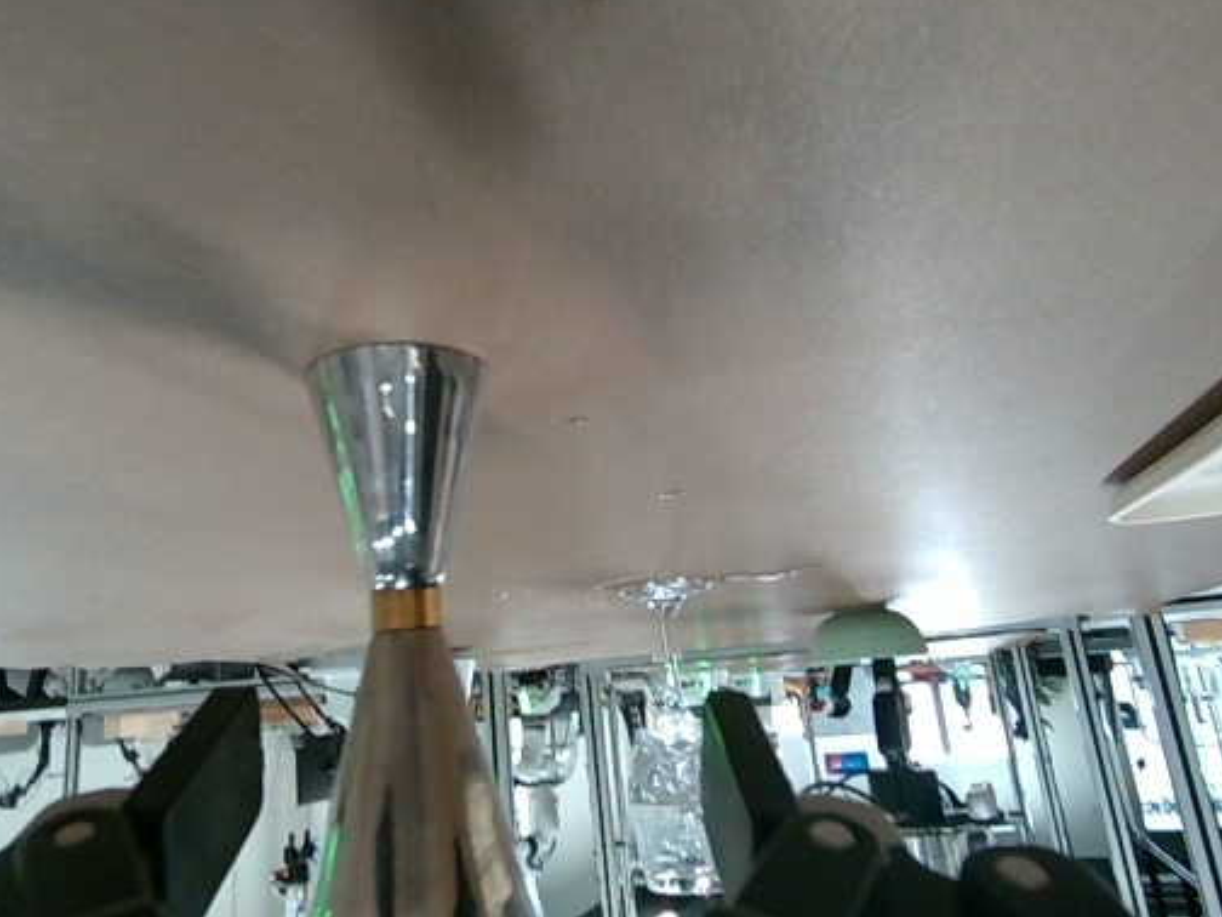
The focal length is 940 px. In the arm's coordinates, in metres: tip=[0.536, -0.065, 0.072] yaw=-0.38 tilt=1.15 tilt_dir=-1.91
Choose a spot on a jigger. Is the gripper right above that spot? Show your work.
Jigger: pixel (389, 471)
Where the gripper would land: (450, 333)
Offset right in the image ≈ -0.016 m
Offset up in the image ≈ -0.018 m
Image right, in the arm's axes = (cos(yaw), sin(yaw)) = (cos(-0.38), sin(-0.38)) = (0.929, -0.371)
Image up, in the arm's axes = (-sin(yaw), cos(yaw)) = (0.371, 0.929)
Move = offset right × image right + offset up × image up = -0.016 × (0.929, -0.371) + (-0.018) × (0.371, 0.929) = (-0.022, -0.011) m
Target = tip + move = (0.536, -0.065) + (-0.022, -0.011) = (0.514, -0.076) m
Distance to move = √((-0.022)² + (-0.011)²) = 0.025 m
Lined up (within 0.02 m)? 0.025 ≥ 0.02, so no
